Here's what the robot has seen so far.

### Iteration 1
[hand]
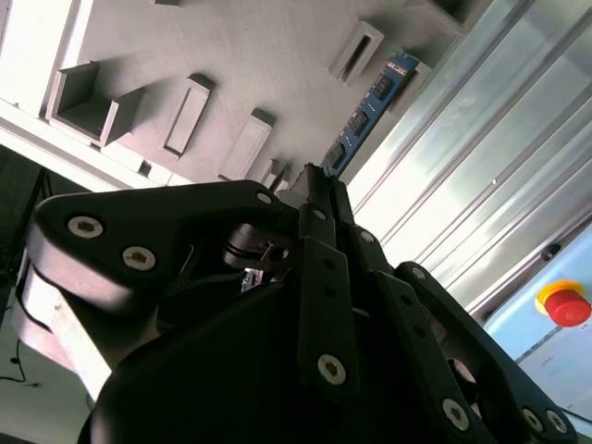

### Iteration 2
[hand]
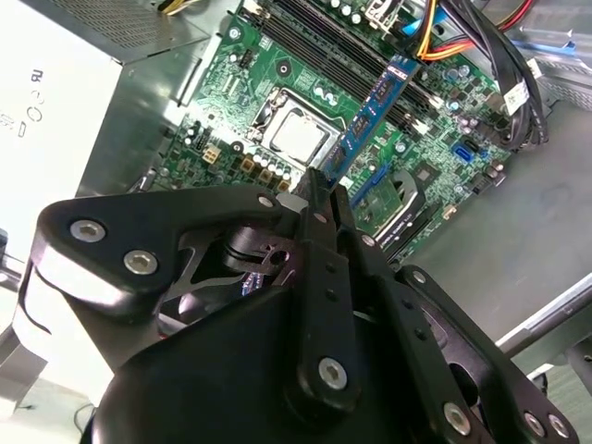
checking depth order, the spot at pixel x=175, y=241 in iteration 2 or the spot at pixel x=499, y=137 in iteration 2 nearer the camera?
spot at pixel x=175, y=241 in iteration 2

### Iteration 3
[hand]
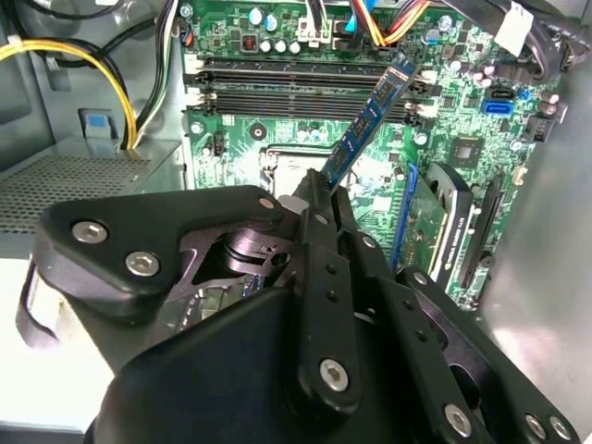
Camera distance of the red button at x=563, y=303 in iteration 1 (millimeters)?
280
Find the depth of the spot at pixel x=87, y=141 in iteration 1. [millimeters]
277
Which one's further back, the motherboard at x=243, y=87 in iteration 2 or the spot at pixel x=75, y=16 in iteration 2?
motherboard at x=243, y=87 in iteration 2
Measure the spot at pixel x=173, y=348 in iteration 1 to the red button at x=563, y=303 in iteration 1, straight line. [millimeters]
318
